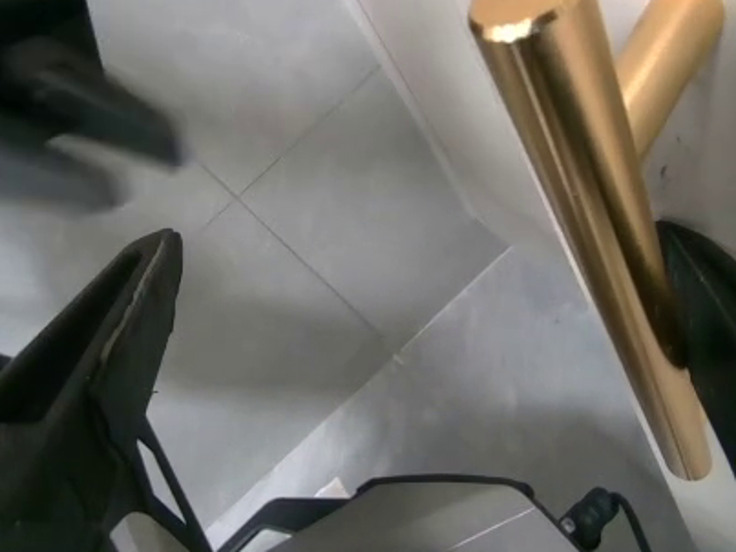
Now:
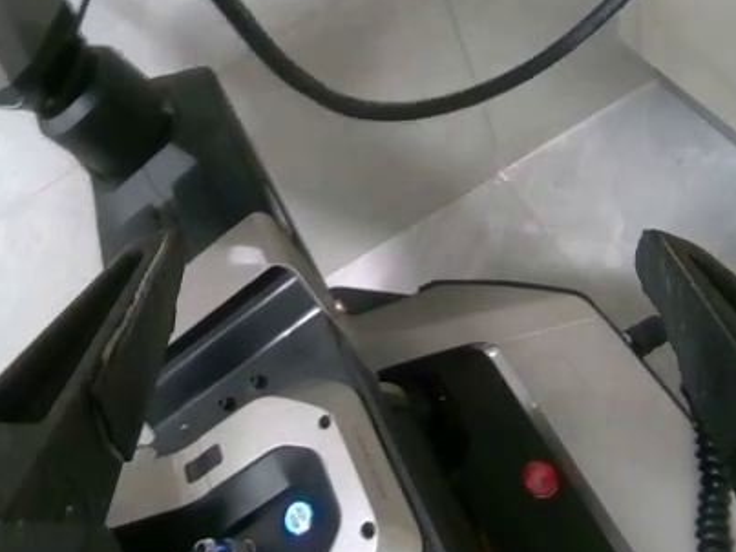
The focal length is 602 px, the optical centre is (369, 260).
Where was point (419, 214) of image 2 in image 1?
[321, 414]
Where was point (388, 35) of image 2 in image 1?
[227, 279]
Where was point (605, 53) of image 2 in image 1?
[461, 230]
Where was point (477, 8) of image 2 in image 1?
[312, 231]
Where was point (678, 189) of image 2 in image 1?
[562, 352]
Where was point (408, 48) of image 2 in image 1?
[252, 283]
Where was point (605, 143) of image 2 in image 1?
[487, 310]
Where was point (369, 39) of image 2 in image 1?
[209, 287]
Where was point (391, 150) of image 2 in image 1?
[270, 370]
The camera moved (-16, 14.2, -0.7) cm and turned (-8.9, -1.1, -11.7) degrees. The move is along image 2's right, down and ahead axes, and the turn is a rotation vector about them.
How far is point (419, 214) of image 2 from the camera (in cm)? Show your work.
In image 1: (321, 414)
Lens distortion: small
Corrected for the turn = (321, 414) rotated by (8.9, 1.1, 11.7) degrees = (314, 307)
Shift in x = 314 − 419 = -105 px
Pixels from centre = 314 − 369 = -55 px
Depth = (focal length × move right − pixels from centre × move ahead) ÷ shift = (602 × (-16) − (-55) × (-0.7)) ÷ (-105) = (-9632 − 38.5) ÷ (-105) = -9670.5 ÷ (-105) = 92.1 cm
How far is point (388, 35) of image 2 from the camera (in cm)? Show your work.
In image 1: (227, 279)
Lens distortion: small
Corrected for the turn = (227, 279) rotated by (8.9, 1.1, 11.7) degrees = (246, 158)
Shift in x = 246 − 388 = -142 px
Pixels from centre = 246 − 369 = -123 px
Depth = (focal length × move right − pixels from centre × move ahead) ÷ shift = (602 × (-16) − (-123) × (-0.7)) ÷ (-142) = (-9632 − 86.1) ÷ (-142) = -9718.1 ÷ (-142) = 68.4 cm
